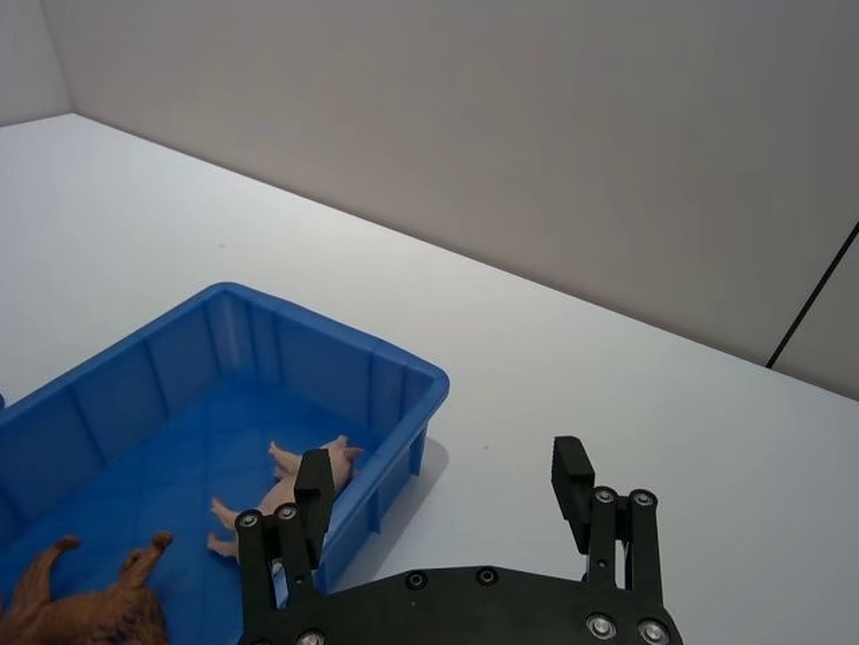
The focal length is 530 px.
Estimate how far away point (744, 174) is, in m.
0.405
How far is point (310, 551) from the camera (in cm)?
14.1
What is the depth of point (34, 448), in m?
0.267
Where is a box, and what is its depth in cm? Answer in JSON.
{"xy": [389, 383], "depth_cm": 32.3}
